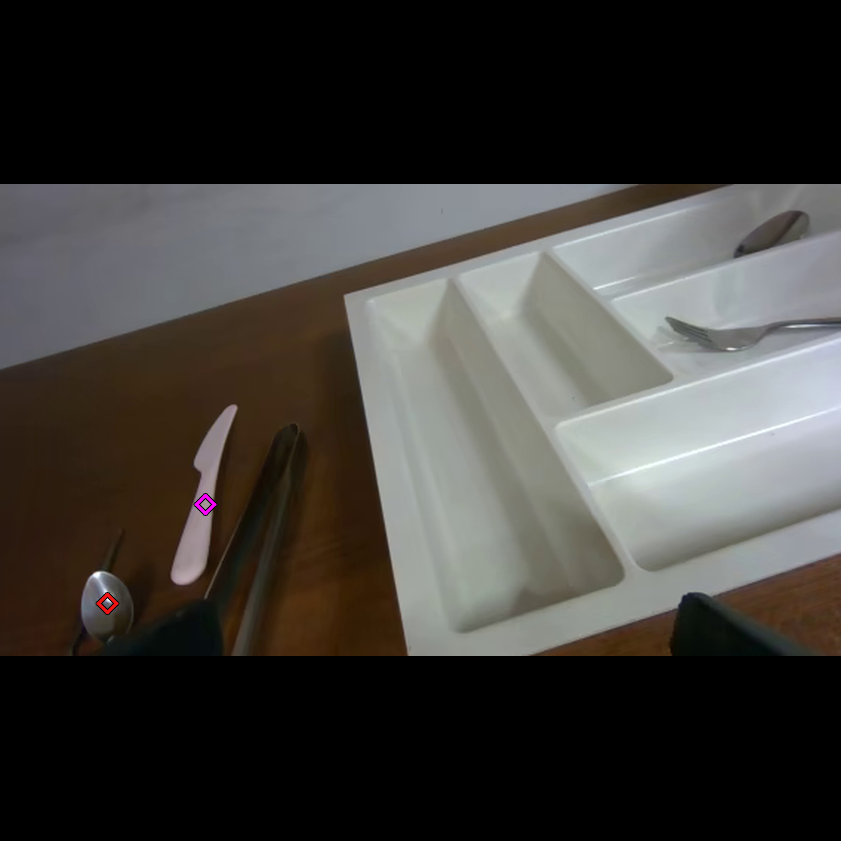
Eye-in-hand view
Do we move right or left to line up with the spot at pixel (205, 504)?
Left
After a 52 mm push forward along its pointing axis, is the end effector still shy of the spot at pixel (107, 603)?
Yes
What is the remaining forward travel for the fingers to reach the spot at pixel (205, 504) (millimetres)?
205 mm
